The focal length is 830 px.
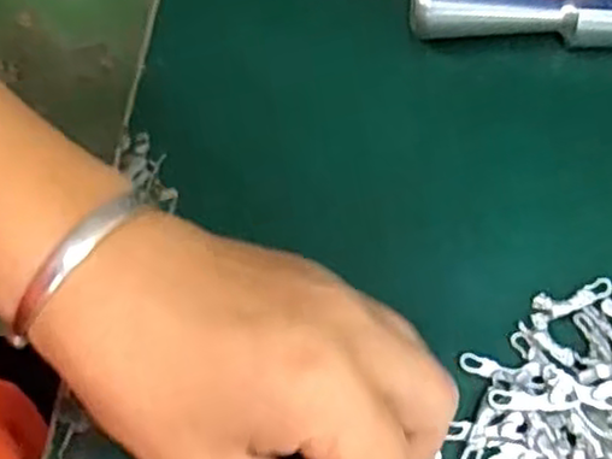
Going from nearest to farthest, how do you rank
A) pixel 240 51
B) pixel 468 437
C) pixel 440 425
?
pixel 440 425 → pixel 468 437 → pixel 240 51

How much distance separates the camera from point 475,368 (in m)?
0.28

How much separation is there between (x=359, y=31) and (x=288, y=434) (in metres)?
0.18

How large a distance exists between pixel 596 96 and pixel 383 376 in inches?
6.21

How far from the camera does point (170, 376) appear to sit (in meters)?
0.21

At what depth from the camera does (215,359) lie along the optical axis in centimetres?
20.9

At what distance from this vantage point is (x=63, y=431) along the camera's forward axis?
280mm

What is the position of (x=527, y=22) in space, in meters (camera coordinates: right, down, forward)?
(0.085, -0.079, 0.315)

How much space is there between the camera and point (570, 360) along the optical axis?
27.7cm

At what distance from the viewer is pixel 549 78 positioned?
1.057 ft

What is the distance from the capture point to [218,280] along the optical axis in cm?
22.0

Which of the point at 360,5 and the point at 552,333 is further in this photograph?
the point at 360,5

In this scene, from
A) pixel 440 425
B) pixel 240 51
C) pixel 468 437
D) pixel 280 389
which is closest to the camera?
pixel 280 389

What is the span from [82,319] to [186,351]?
0.03 m

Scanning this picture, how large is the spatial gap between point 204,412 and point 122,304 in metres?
0.03

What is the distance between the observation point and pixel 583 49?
0.32 metres

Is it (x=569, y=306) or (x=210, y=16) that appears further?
(x=210, y=16)

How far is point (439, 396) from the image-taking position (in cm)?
24.1

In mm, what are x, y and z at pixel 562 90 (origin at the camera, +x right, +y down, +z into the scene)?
(100, -54, 321)

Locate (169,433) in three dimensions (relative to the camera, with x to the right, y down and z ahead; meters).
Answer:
(-0.035, 0.052, 0.214)

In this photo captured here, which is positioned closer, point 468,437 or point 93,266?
point 93,266
